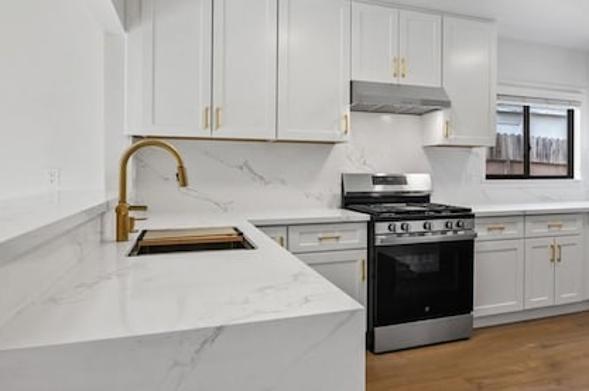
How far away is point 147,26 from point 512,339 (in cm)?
320

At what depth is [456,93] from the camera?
128 inches

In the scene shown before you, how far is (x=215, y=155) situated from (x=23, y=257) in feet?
7.59

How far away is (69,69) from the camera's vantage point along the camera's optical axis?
2.83 m

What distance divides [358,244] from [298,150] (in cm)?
90

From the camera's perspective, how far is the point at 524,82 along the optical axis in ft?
12.7

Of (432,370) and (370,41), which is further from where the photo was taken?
(370,41)

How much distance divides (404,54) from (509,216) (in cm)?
148

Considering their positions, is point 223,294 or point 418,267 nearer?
point 223,294

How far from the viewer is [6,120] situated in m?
2.78

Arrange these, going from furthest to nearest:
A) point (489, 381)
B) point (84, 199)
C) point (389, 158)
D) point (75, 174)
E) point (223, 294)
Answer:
point (389, 158) → point (75, 174) → point (489, 381) → point (84, 199) → point (223, 294)

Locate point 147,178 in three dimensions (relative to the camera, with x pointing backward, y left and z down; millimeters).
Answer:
(-3059, 973, -121)

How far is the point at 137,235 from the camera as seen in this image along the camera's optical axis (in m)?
1.96

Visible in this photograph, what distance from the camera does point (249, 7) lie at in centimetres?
285

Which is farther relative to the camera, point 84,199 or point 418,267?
point 418,267

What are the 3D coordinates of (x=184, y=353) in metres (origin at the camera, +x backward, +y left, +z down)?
(-0.77, 0.18, 0.26)

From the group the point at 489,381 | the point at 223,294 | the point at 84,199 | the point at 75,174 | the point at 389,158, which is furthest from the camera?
the point at 389,158

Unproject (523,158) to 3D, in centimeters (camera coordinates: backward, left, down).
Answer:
(-398, -224, -36)

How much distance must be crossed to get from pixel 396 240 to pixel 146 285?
2.02 meters

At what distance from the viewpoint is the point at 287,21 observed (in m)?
2.91

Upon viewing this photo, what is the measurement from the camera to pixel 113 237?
1.87 meters

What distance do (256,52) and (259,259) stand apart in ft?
6.17

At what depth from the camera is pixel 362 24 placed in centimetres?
303
